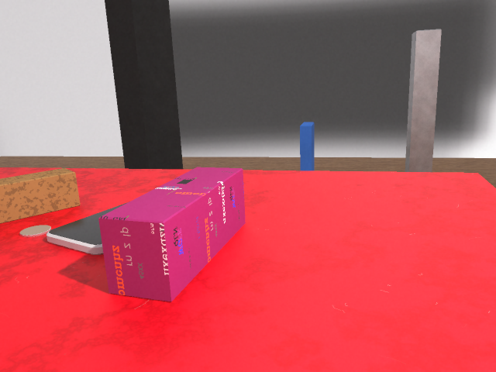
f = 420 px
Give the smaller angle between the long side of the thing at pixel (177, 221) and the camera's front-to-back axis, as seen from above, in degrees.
19 degrees.
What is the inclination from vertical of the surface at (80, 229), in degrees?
90 degrees.
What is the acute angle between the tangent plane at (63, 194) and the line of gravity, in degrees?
0 degrees.
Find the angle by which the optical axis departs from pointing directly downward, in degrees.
75 degrees.
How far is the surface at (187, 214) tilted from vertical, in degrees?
0 degrees.
